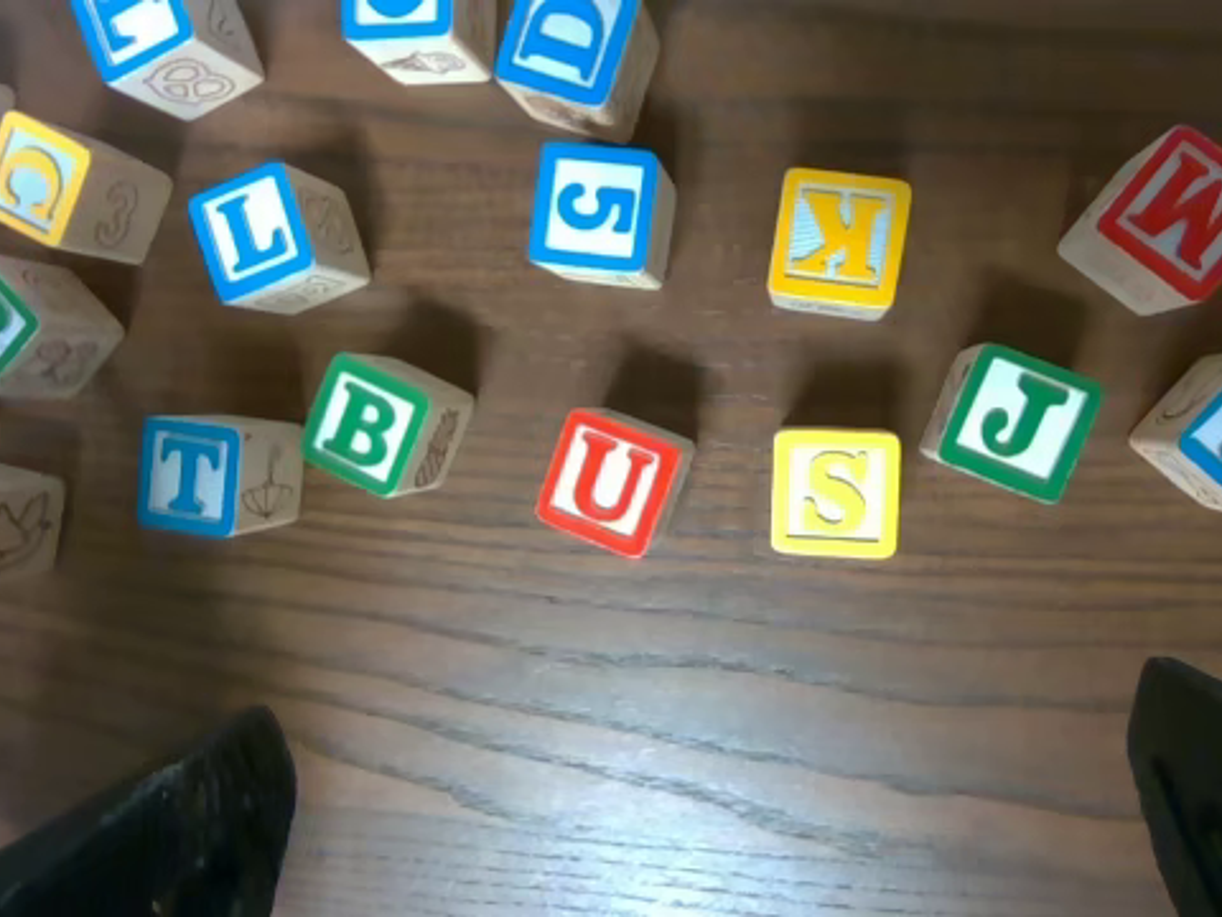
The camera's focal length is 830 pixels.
**Question:** If the photo were rotated 90 degrees clockwise, which would be further left: the yellow-topped end cube seen at [39, 164] or the green-topped cube seen at [1011, 421]?
**Answer:** the green-topped cube

**Question:** From the camera's view, would pushing the green-topped cube seen at [1011, 421] on its left side make it slide toward the yellow-topped end cube seen at [39, 164]?
**Answer:** no

**Question:** Sweeping the gripper from the image's left edge toward its right edge, which object does it meet first, the yellow-topped end cube seen at [39, 164] or the yellow cube seen at [836, 467]?
**Answer:** the yellow-topped end cube

**Question:** To tow the yellow cube seen at [836, 467] further from the centre of the photo, which side of it should the rope be tied to, left or right?
**Answer:** right

